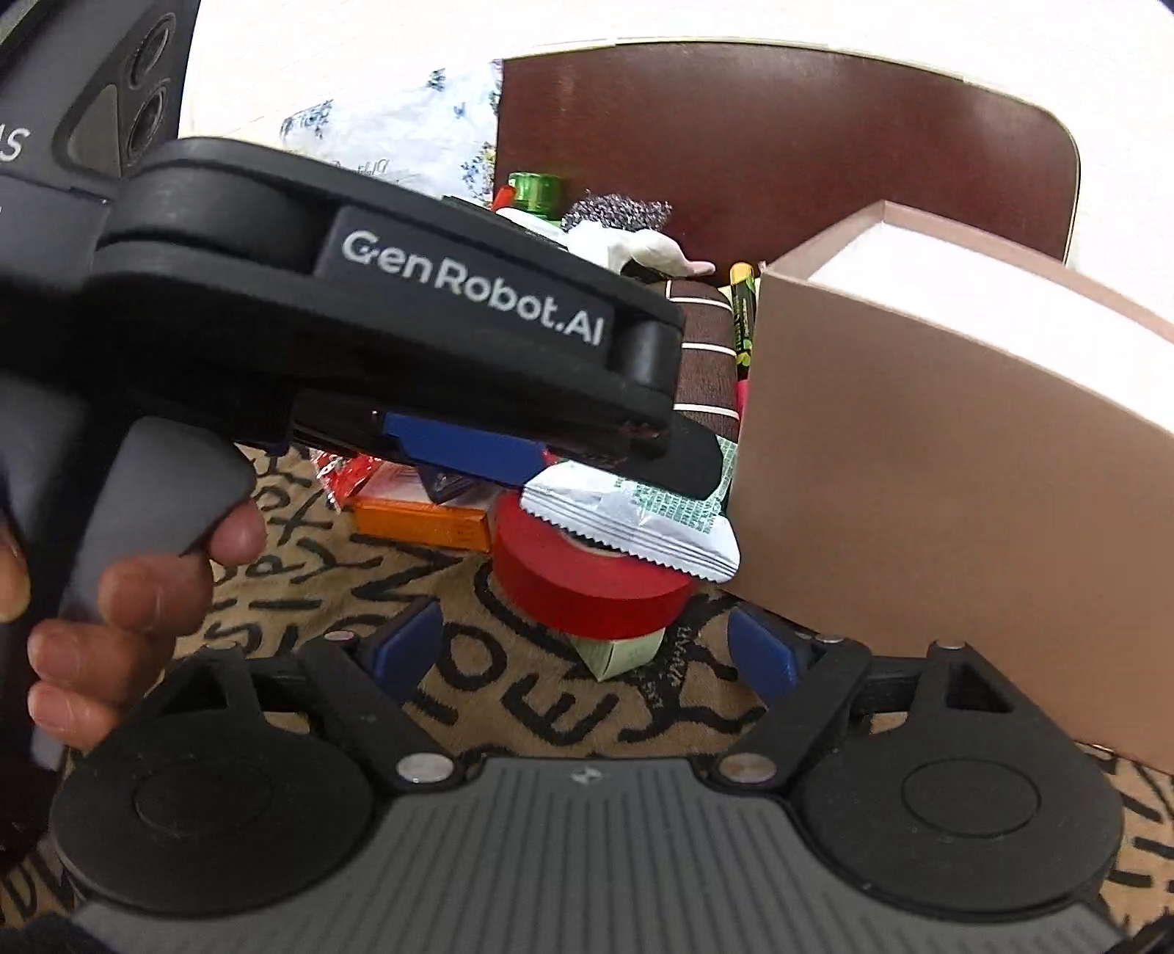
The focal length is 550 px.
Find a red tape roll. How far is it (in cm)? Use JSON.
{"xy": [580, 591], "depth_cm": 16.2}
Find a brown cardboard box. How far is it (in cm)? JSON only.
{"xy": [927, 485], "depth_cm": 12.8}
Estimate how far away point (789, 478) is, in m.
0.157
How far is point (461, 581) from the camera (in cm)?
21.4
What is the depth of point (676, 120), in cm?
36.1
